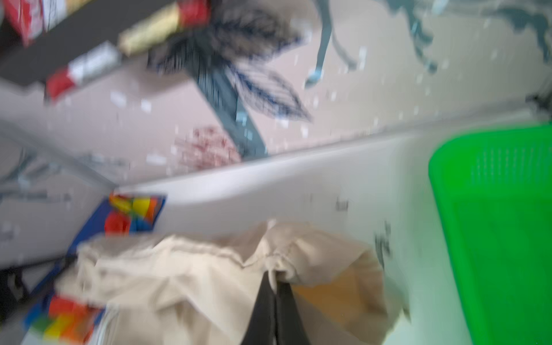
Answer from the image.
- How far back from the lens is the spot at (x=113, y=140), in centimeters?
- The depth of the spot at (x=113, y=140) is 57.0 cm.
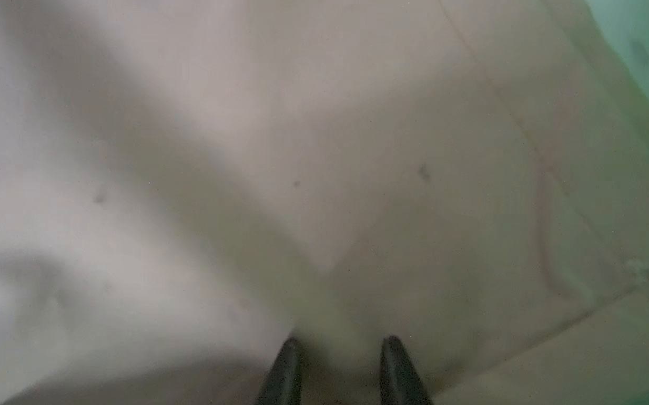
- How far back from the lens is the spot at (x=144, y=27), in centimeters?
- The depth of the spot at (x=144, y=27) is 10.3 cm.
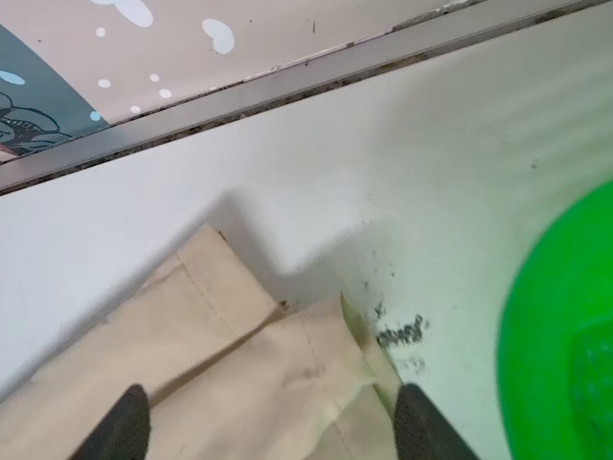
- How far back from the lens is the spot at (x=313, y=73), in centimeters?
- The depth of the spot at (x=313, y=73) is 27.1 cm.
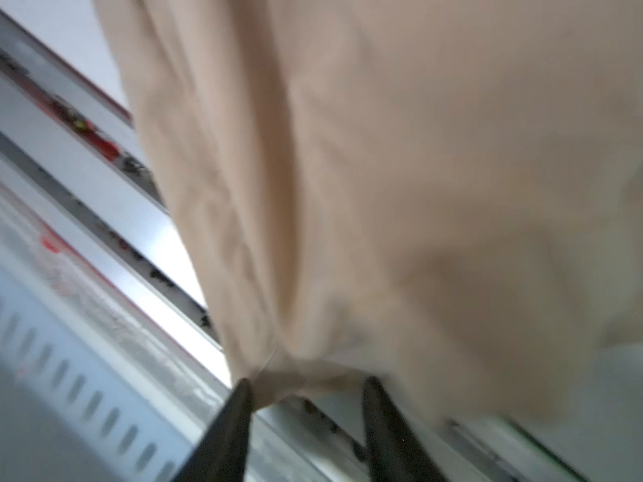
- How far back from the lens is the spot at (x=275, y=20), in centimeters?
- The depth of the spot at (x=275, y=20) is 8.4 cm.
